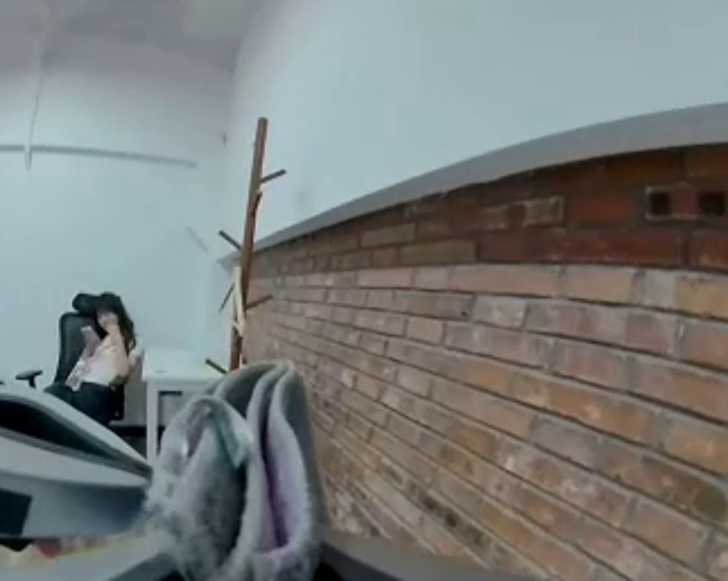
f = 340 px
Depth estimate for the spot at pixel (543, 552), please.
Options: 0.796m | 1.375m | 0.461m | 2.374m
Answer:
0.461m
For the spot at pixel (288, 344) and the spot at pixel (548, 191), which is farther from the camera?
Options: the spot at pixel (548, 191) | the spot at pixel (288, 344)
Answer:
the spot at pixel (288, 344)
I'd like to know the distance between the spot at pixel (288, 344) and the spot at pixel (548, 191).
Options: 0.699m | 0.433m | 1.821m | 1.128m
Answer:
1.128m
